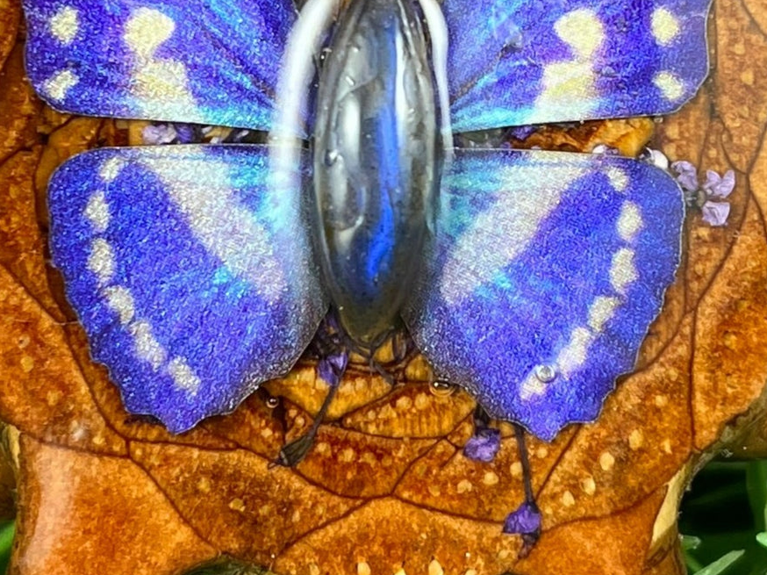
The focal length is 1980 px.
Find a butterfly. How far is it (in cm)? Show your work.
Position in the image: (251, 61)
Edge pixels: (39, 96), (678, 105)
Apparent size = sqrt((678 - 39)**2 + (105 - 96)**2) = 639 px
Physical size ~ 2.9 cm
Depth = focal length * physical size / apparent size = 1980 * 2.9 / 639 = 9.0 cm
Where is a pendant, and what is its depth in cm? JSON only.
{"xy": [346, 148], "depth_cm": 8.6}
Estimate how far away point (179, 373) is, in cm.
8.8
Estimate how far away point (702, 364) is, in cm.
9.1
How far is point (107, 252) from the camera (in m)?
0.088
